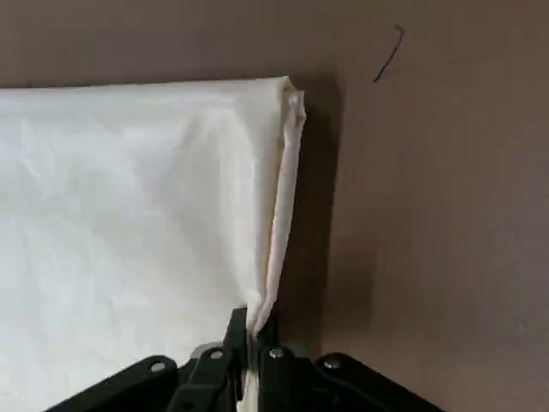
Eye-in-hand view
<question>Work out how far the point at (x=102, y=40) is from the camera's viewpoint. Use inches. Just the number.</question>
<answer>6.3</answer>
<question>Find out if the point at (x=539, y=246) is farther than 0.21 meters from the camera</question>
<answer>no</answer>
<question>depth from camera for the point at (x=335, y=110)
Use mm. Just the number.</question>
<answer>128</answer>
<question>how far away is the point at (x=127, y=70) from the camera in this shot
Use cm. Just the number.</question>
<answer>15.9</answer>
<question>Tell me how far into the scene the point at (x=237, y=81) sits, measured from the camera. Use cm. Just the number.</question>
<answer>13.5</answer>
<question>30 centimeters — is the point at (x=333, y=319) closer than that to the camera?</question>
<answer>yes</answer>
